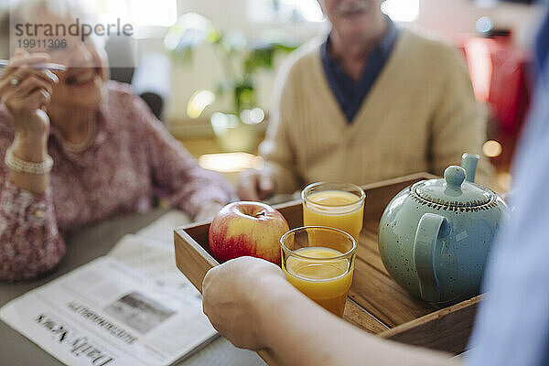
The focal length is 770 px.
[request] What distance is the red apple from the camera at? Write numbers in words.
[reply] eighty centimetres
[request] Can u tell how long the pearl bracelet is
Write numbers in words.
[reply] six centimetres
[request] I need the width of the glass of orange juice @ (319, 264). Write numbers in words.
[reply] seven centimetres
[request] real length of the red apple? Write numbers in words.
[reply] eight centimetres
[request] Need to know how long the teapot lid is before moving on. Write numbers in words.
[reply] eight centimetres
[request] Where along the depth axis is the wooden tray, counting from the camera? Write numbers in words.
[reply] eighty-four centimetres
